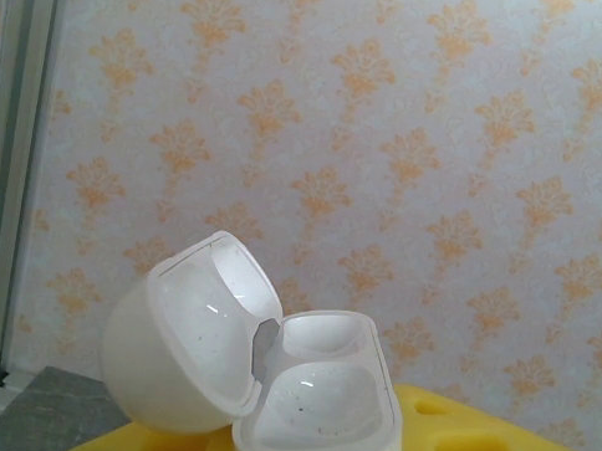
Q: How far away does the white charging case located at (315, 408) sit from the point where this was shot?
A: Depth: 69 mm.
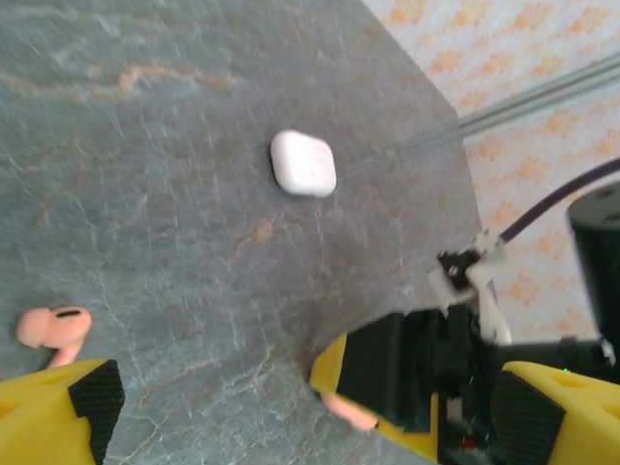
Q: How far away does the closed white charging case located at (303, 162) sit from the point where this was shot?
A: Depth: 270 mm.
